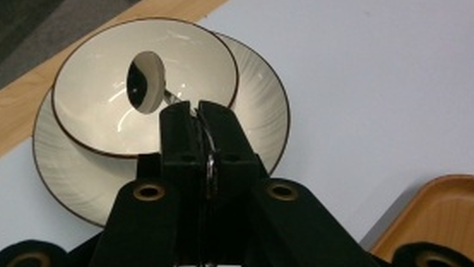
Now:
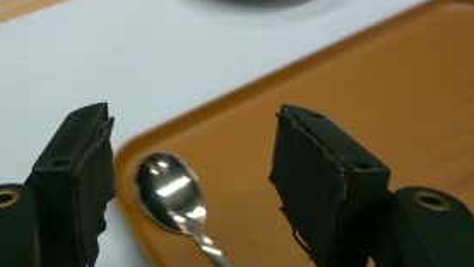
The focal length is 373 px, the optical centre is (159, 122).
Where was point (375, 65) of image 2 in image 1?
out of view
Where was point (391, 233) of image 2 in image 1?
on the gripper
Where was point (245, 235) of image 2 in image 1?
out of view
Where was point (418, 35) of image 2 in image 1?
out of view
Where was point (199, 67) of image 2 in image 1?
out of view
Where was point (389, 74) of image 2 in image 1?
out of view
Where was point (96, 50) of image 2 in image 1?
out of view
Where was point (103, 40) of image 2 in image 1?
out of view
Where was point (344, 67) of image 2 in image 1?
out of view
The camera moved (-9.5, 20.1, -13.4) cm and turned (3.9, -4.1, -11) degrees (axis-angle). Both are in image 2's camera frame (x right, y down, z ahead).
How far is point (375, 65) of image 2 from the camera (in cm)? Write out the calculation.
Same point in image 1: out of view, so can't triangulate
Depth ≈ 29.7 cm
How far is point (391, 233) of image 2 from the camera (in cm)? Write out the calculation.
Same point in image 1: it moves with the camera, so can't triangulate
Depth ≈ 7.0 cm
